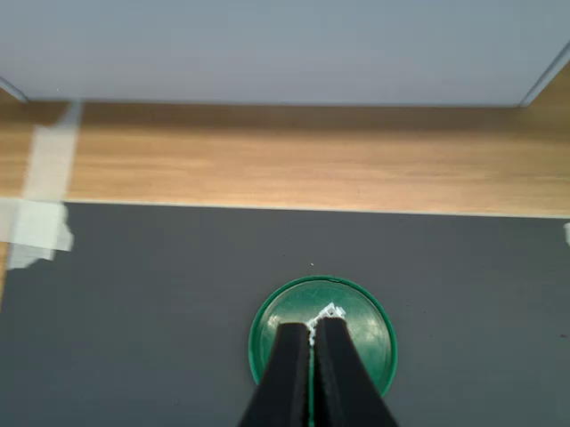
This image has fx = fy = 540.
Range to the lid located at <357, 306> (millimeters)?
It's roughly 318 millimeters from the lens.
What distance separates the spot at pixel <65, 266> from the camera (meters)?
Its depth is about 0.345 meters.
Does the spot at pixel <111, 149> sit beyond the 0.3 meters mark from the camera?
yes
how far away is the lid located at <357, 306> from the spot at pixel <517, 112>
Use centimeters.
They're about 15.6 centimeters apart.
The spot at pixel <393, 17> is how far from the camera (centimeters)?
The depth is 27.0 centimeters.
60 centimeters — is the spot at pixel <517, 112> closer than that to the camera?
yes
